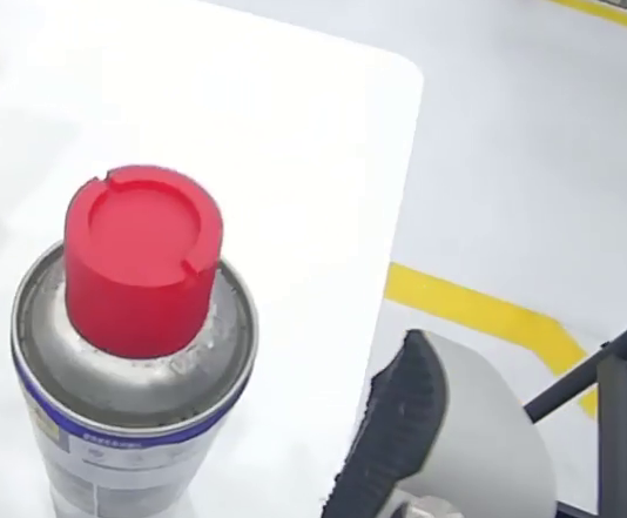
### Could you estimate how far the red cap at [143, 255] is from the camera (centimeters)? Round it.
roughly 11 centimeters

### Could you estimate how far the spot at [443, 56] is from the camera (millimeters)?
roughly 1848 millimeters

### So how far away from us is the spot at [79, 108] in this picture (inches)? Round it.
roughly 16 inches

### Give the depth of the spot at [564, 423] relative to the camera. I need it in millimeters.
roughly 1180 millimeters

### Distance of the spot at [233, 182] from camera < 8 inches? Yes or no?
no

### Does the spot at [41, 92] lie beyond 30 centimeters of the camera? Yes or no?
yes

